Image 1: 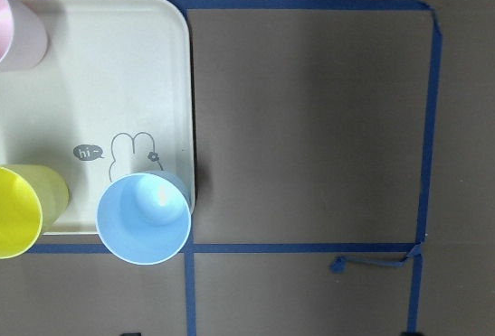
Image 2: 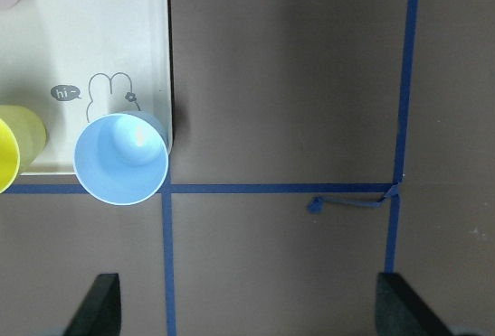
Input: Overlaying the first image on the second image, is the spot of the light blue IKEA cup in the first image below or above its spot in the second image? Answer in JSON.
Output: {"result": "below"}
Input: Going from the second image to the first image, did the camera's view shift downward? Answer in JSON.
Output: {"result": "no"}
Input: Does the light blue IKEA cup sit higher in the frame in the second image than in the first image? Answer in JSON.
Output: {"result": "yes"}
